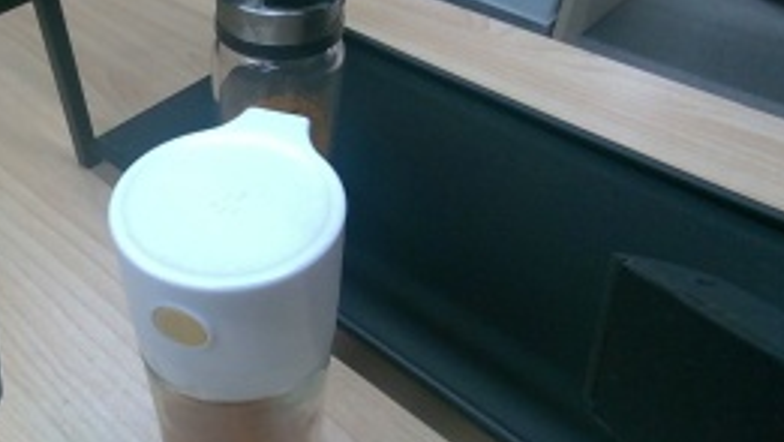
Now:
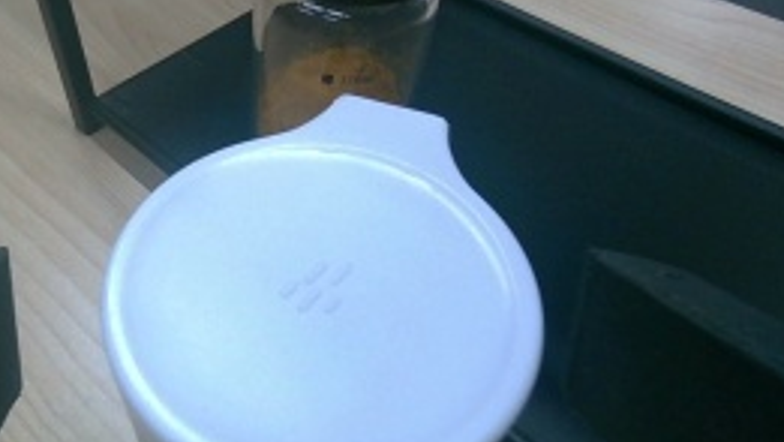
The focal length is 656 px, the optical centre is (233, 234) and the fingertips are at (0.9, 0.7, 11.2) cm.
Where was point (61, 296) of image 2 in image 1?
[70, 286]
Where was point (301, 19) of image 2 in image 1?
[249, 73]
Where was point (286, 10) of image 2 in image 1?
[240, 68]
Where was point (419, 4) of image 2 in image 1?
[328, 57]
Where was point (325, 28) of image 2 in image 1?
[261, 73]
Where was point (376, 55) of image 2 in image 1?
[306, 98]
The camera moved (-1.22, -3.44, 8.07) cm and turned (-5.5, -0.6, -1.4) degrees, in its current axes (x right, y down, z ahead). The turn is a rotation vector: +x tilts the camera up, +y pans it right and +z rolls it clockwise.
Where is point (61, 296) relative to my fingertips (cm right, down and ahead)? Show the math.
Same point in image 1: (70, 286)
Lens distortion: small
Without the rotation = (70, 286) rotated by (5.5, 0.6, 1.4) degrees = (77, 219)
Parallax in y = 219 − 296 = -77 px
Pixels from centre = 219 − 234 = -15 px
Depth = (focal length × move down − pixels from centre × move ahead) / parallax = (656 × (-3.44) − (-15) × 8.07) / (-77) = (-2256.64 − (-121.05)) / (-77) = -2135.59 / (-77) = 27.7 cm
Right of the camera = (x − centre x) × depth / focal length = (61 − 233) × 27.7 / 656 = -7.3 cm
Down from the camera = (y − centre y) × depth / focal length = (296 − 234) × 27.7 / 656 = 2.6 cm
From the fingertips = (right, down, depth) − fingertips = (-7.3, 2.6, 27.7) − (0.9, 0.7, 11.2) = (-8.2, 1.9, 16.5) cm
Between the fingers? no
